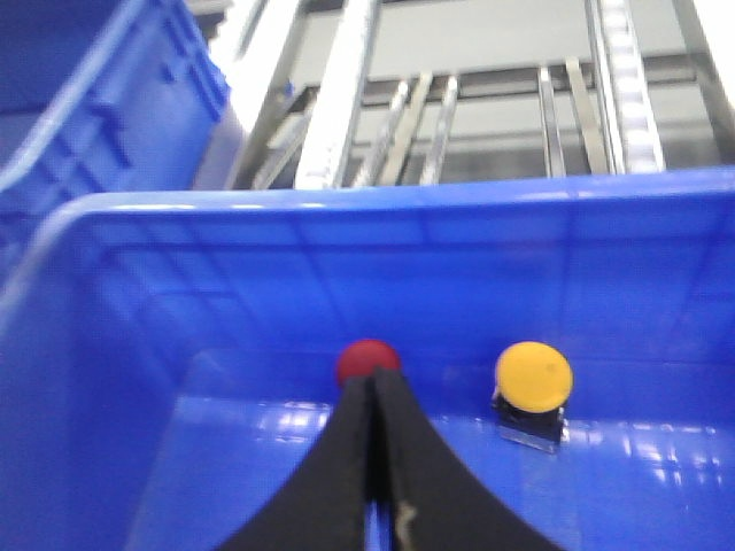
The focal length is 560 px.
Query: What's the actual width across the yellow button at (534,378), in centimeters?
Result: 3.6 centimeters
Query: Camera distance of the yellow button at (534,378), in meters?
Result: 0.282 meters
